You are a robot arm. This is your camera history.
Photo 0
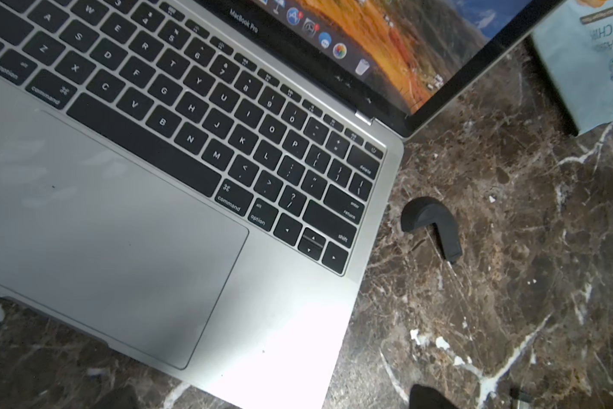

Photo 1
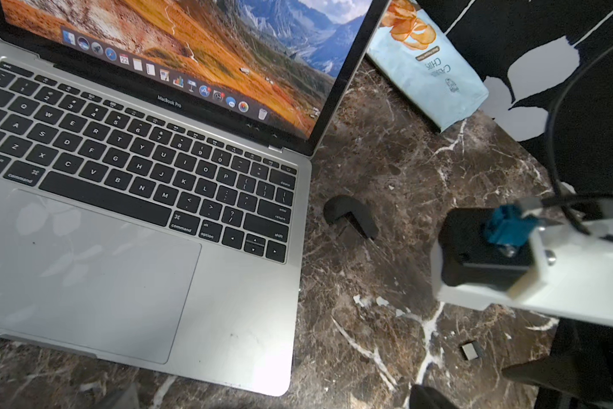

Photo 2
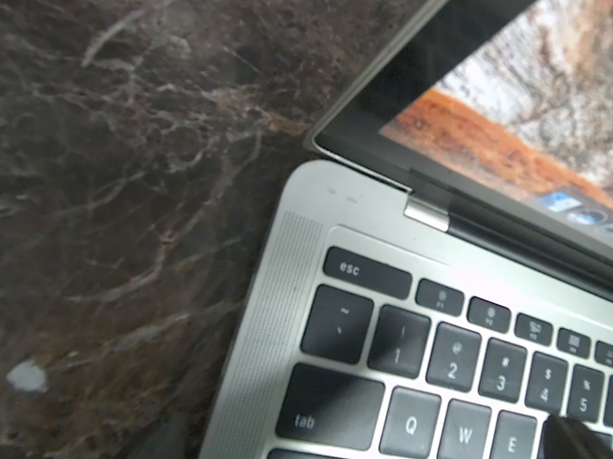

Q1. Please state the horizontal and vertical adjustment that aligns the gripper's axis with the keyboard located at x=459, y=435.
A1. Right: 2.6 cm, then down: 2.2 cm.

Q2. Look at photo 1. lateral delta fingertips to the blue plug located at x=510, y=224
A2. Right: 9.4 cm.

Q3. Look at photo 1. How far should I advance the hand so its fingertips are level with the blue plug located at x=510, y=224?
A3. Roughly 4.1 cm.

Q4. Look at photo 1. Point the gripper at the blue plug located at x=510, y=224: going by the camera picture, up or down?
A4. Up.

